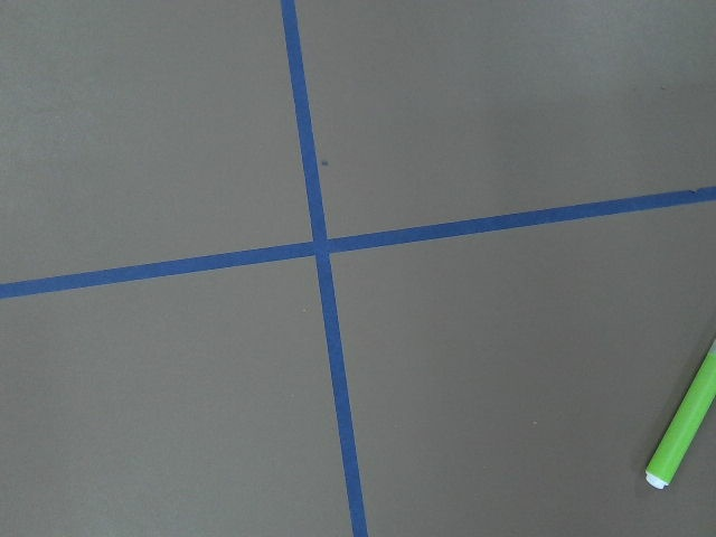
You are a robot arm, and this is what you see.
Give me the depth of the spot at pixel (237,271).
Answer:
about 366 millimetres
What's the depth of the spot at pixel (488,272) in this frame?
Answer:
about 367 millimetres
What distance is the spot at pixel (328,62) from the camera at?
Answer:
about 373 millimetres
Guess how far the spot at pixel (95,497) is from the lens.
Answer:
about 359 millimetres
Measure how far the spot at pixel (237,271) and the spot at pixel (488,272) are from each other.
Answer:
about 177 millimetres
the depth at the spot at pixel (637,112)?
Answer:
about 373 millimetres
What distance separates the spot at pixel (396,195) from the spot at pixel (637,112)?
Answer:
about 183 millimetres
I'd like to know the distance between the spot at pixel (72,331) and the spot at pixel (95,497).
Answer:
about 116 millimetres
